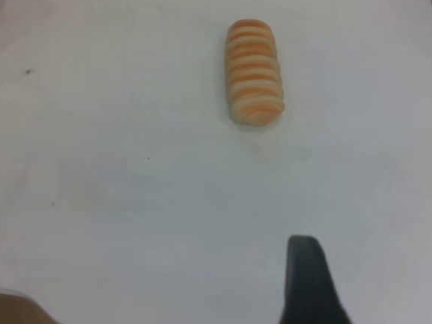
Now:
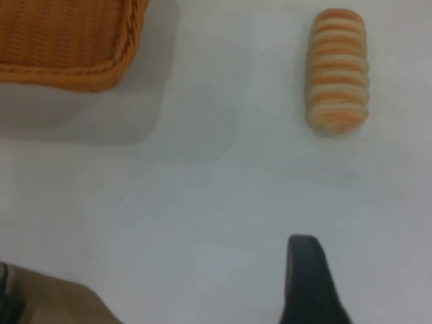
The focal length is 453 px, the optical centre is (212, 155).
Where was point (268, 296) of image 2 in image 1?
[210, 280]
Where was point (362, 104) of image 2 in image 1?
[278, 97]
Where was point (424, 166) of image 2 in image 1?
[339, 149]
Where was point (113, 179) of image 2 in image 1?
[44, 185]
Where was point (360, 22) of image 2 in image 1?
[267, 29]
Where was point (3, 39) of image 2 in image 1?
out of view
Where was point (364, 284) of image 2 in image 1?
hidden
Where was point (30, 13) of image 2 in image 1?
out of view
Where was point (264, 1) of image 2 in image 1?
[181, 18]
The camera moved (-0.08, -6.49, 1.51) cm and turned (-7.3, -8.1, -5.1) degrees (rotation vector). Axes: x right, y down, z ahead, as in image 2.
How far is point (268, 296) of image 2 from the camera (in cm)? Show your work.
Same point in image 1: (210, 280)
Lens distortion: small
With the camera's turn undone = (210, 280) rotated by (7.3, 8.1, 5.1) degrees = (265, 223)
Parallax in y = 223 − 296 = -73 px
Pixels from centre = 223 − 155 = 68 px
Depth = (focal length × move down − pixels from centre × move ahead) / parallax = (453 × (-6.49) − 68 × 1.51) / (-73) = (-2939.97 − 102.68) / (-73) = -3042.65 / (-73) = 41.7 cm
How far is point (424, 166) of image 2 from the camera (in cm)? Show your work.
Same point in image 1: (339, 149)
Lens distortion: small
With the camera's turn undone = (339, 149) rotated by (7.3, 8.1, 5.1) degrees = (416, 104)
Parallax in y = 104 − 166 = -62 px
Pixels from centre = 104 − 155 = -51 px
Depth = (focal length × move down − pixels from centre × move ahead) / parallax = (453 × (-6.49) − (-51) × 1.51) / (-62) = (-2939.97 − (-77.01)) / (-62) = -2862.96 / (-62) = 46.2 cm
